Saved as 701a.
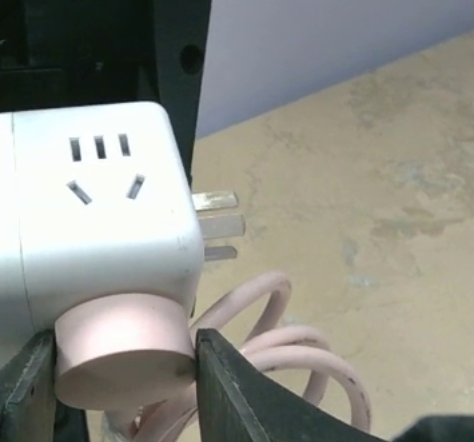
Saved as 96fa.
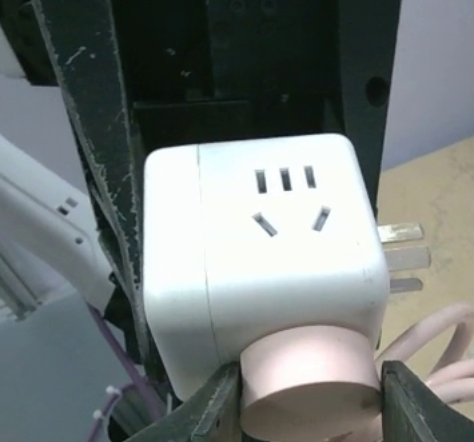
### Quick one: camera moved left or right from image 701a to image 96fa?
left

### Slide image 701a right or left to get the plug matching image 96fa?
right

